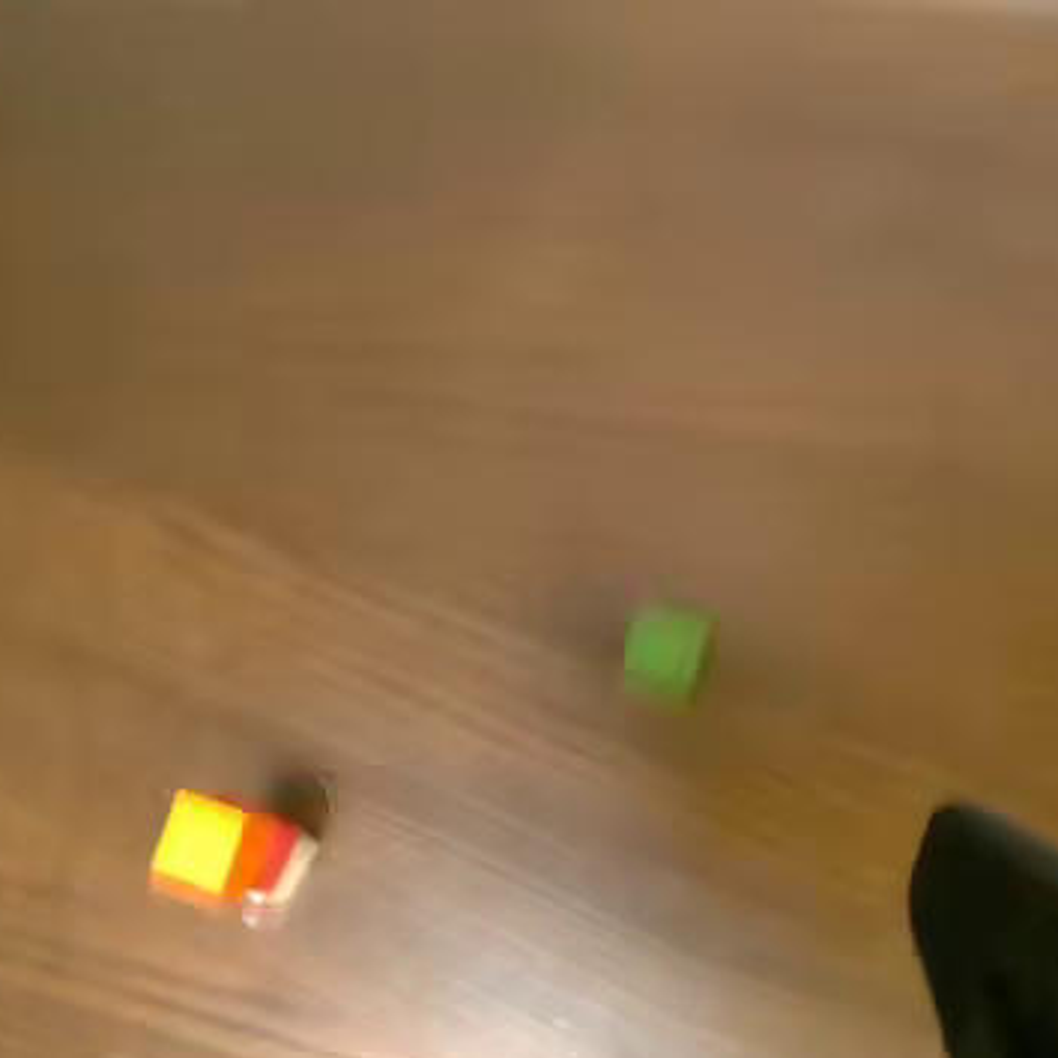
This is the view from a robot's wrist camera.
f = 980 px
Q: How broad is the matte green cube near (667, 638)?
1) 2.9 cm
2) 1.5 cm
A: 1)
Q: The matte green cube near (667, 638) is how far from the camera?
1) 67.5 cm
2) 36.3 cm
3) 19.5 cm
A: 2)
